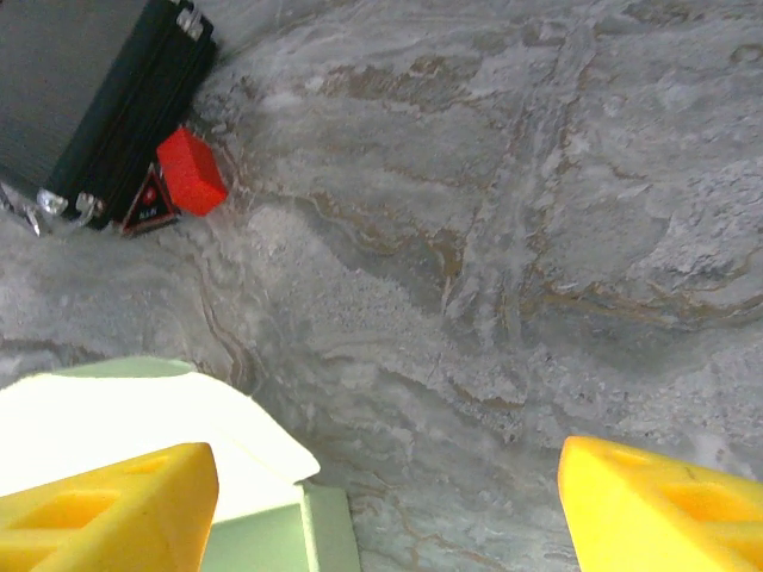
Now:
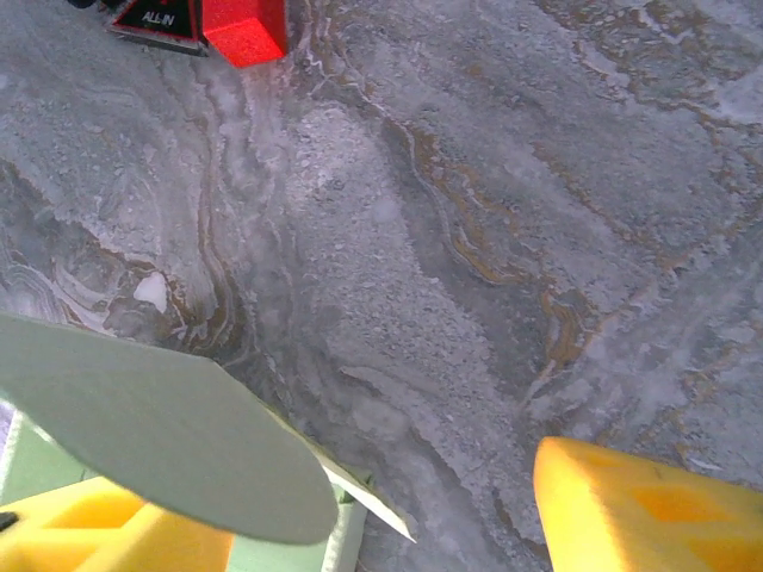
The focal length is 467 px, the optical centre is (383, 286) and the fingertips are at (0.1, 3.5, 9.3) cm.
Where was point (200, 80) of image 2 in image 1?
[182, 234]
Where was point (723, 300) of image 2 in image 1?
[527, 187]
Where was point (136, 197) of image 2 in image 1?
[163, 323]
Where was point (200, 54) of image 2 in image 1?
[178, 221]
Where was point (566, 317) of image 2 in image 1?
[444, 247]
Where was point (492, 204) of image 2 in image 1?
[374, 209]
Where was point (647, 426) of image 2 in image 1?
[522, 282]
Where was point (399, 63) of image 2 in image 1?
[292, 165]
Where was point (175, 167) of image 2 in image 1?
[182, 292]
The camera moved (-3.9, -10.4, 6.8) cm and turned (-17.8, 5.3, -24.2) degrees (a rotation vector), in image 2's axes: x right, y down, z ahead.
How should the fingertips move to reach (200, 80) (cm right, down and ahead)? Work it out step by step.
In image 1: (182, 234)
Lens distortion: small
Corrected for the turn = (182, 234) rotated by (17.8, -5.3, 24.2) degrees = (181, -31)
Disparity in y = -31 - 80 = -111 px
Pixels from centre = -31 - 286 = -317 px
Depth = (focal length * move down - pixels from centre * move ahead) / disparity = (467 * (-10.4) - (-317) * 6.8) / (-111) = (-4856.8 - (-2155.6)) / (-111) = -2701.2 / (-111) = 24.3 cm
Right of the camera = (x - centre x) * depth / focal length = (200 - 383) * 24.3 / 467 = -9.5 cm
Down from the camera = (y - centre y) * depth / focal length = (80 - 286) * 24.3 / 467 = -10.7 cm
Offset = (right, down, depth) - fingertips = (-9.5, -10.7, 24.3) - (0.1, 3.5, 9.3) = (-9.6, -14.2, 15.0) cm
Between the fingers? no
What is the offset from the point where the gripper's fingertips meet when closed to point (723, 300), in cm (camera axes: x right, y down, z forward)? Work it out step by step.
In image 1: (527, 187)
Lens distortion: small
Corrected for the turn = (527, 187) rotated by (17.8, -5.3, 24.2) degrees = (555, 97)
Disparity in y = 97 - 300 = -203 px
Pixels from centre = 97 - 286 = -189 px
Depth = (focal length * move down - pixels from centre * move ahead) / disparity = (467 * (-10.4) - (-189) * 6.8) / (-203) = (-4856.8 - (-1285.2)) / (-203) = -3571.6 / (-203) = 17.6 cm
Right of the camera: about 13.0 cm
Down from the camera: about 0.5 cm
Offset = (right, down, depth) - fingertips = (13.0, 0.5, 17.6) - (0.1, 3.5, 9.3) = (12.9, -3.0, 8.3) cm
Between the fingers? no
